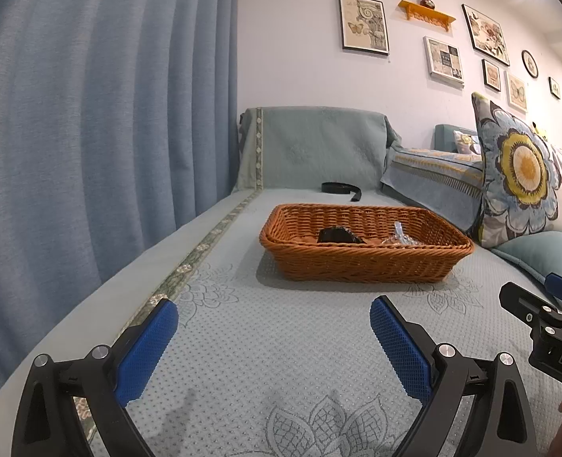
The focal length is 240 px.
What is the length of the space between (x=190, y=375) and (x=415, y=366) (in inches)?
6.74

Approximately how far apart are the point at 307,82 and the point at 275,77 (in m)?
0.19

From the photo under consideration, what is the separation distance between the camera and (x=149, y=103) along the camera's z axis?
1.719 ft

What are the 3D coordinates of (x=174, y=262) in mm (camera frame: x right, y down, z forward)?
(-176, 56, 375)

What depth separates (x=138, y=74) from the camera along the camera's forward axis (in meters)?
0.47

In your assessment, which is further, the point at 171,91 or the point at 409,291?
the point at 171,91

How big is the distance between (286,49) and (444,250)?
1466 millimetres

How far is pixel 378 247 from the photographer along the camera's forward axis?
257mm

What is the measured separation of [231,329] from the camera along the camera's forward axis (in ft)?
0.72

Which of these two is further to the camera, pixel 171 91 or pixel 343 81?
pixel 343 81

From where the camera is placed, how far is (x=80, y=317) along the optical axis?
22.0 centimetres

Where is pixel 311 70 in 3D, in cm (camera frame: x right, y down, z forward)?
(18.6, -93.7, 121.8)

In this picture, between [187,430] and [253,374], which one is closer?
[187,430]

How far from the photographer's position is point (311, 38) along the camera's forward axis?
45.36 inches

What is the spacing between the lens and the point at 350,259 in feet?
0.90

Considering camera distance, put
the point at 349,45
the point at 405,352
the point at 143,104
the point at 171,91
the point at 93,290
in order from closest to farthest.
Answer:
the point at 405,352
the point at 93,290
the point at 143,104
the point at 171,91
the point at 349,45

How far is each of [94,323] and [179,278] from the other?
138 millimetres

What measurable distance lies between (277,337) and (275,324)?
0.77 inches

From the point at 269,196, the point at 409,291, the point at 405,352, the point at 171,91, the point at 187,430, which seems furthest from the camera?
the point at 269,196

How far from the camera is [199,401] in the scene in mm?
139

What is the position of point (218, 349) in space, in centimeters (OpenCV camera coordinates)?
(-5.5, 10.8, 19.3)

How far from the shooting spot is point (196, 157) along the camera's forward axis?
0.83 meters

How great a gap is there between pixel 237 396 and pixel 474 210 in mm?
657
